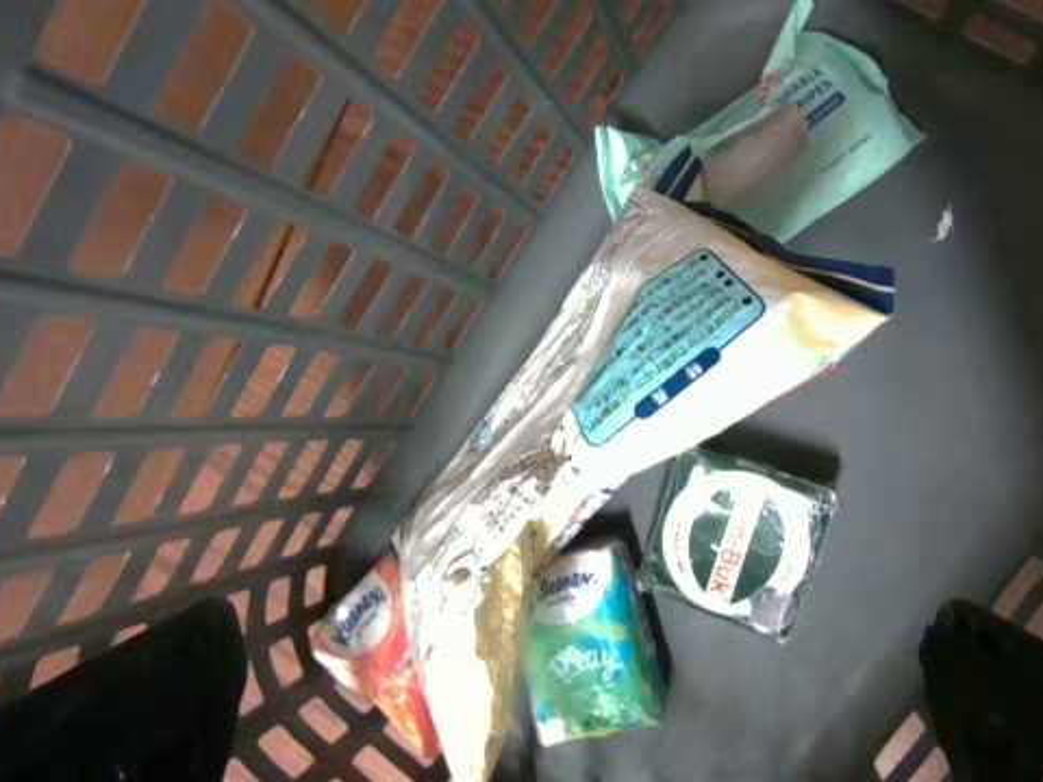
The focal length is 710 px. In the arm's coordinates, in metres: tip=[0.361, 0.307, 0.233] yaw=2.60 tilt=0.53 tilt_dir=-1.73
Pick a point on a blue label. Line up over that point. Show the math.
Blue label: at (637, 379)
Going straight down, the gripper lands at: (675, 493)
Error right in the image ≈ -0.004 m
Error up in the image ≈ 0.041 m
Image right, in the arm's axes = (cos(yaw), sin(yaw)) = (cos(2.60), sin(2.60)) = (-0.857, 0.516)
Image up, in the arm's axes = (-sin(yaw), cos(yaw)) = (-0.516, -0.857)
Move = error right · image right + error up · image up = -0.004 · (-0.857, 0.516) + 0.041 · (-0.516, -0.857) = (-0.018, -0.037) m
Target = tip + move = (0.361, 0.307) + (-0.018, -0.037) = (0.343, 0.270) m
Length of the move = √((-0.018)² + (-0.037)²) = 0.041 m
Already lined up (within 0.02 m)? 0.041 ≥ 0.02, so no
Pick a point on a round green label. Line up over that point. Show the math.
Round green label: at (744, 539)
Going straight down, the gripper lands at: (675, 493)
Error right in the image ≈ 0.026 m
Error up in the image ≈ -0.017 m
Image right, in the arm's axes = (cos(yaw), sin(yaw)) = (cos(2.60), sin(2.60)) = (-0.857, 0.516)
Image up, in the arm's axes = (-sin(yaw), cos(yaw)) = (-0.516, -0.857)
Move = error right · image right + error up · image up = 0.026 · (-0.857, 0.516) + (-0.017) · (-0.516, -0.857) = (-0.014, 0.028) m
Target = tip + move = (0.361, 0.307) + (-0.014, 0.028) = (0.347, 0.335) m
Length of the move = √((-0.014)² + 0.028²) = 0.031 m
Already lined up (within 0.02 m)? 0.031 ≥ 0.02, so no
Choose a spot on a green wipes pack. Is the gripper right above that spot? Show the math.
Green wipes pack: at (800, 118)
Going straight down, the gripper lands at: (675, 493)
Error right in the image ≈ 0.048 m
Error up in the image ≈ 0.149 m
Image right, in the arm's axes = (cos(yaw), sin(yaw)) = (cos(2.60), sin(2.60)) = (-0.857, 0.516)
Image up, in the arm's axes = (-sin(yaw), cos(yaw)) = (-0.516, -0.857)
Move = error right · image right + error up · image up = 0.048 · (-0.857, 0.516) + 0.149 · (-0.516, -0.857) = (-0.118, -0.103) m
Target = tip + move = (0.361, 0.307) + (-0.118, -0.103) = (0.243, 0.204) m
Length of the move = √((-0.118)² + (-0.103)²) = 0.157 m
Lined up (within 0.02 m)? 0.157 ≥ 0.02, so no
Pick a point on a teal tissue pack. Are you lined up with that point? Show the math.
Teal tissue pack: at (594, 654)
Going straight down, the gripper lands at: (675, 493)
Error right in the image ≈ -0.031 m
Error up in the image ≈ -0.064 m
Image right, in the arm's axes = (cos(yaw), sin(yaw)) = (cos(2.60), sin(2.60)) = (-0.857, 0.516)
Image up, in the arm's axes = (-sin(yaw), cos(yaw)) = (-0.516, -0.857)
Move = error right · image right + error up · image up = -0.031 · (-0.857, 0.516) + (-0.064) · (-0.516, -0.857) = (0.060, 0.039) m
Target = tip + move = (0.361, 0.307) + (0.060, 0.039) = (0.421, 0.346) m
Length of the move = √(0.060² + 0.039²) = 0.072 m
Lined up (within 0.02 m)? 0.072 ≥ 0.02, so no
